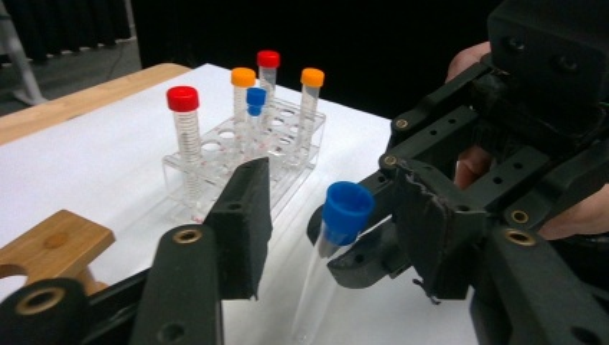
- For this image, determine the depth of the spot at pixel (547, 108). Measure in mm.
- 129 mm
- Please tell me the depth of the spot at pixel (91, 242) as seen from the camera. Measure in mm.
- 159 mm
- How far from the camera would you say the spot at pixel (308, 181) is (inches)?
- 14.2 in
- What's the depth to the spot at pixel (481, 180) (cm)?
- 11.9 cm
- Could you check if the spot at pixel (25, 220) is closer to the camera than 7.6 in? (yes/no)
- No
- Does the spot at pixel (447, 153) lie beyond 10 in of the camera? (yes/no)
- No
